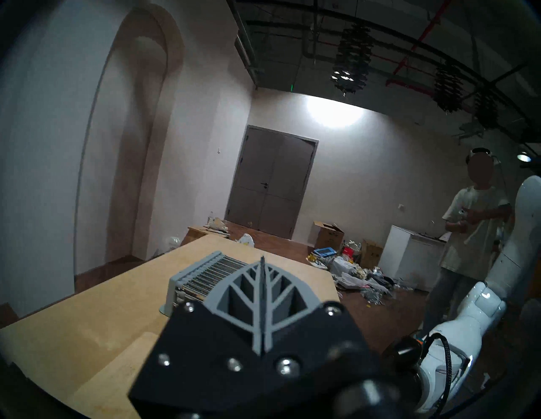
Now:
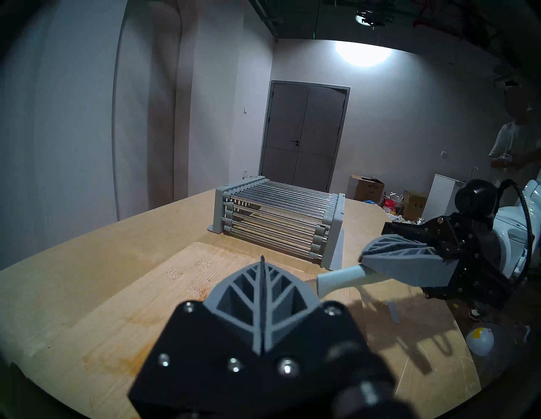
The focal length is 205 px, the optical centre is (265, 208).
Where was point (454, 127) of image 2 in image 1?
[413, 182]
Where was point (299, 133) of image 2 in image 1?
[269, 177]
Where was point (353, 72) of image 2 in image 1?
[323, 127]
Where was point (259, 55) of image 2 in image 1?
[238, 99]
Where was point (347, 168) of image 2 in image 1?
[310, 213]
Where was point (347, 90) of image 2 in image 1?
[316, 142]
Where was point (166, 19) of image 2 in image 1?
[152, 56]
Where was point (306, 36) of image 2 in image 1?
[284, 88]
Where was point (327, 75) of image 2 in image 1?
[299, 127]
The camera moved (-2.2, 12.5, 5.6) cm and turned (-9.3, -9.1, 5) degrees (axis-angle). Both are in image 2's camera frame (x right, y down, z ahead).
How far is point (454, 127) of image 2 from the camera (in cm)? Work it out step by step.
Same point in image 1: (413, 182)
Lens distortion: too large to triangulate
Estimated depth ~ 320.1 cm
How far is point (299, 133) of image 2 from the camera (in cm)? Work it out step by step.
Same point in image 1: (269, 177)
Lens distortion: small
Without the rotation = (269, 177) rotated by (9.3, 9.1, -5) degrees = (298, 139)
Parallax in y = 139 - 133 = 6 px, too small to triangulate
Estimated depth ~ 416.7 cm
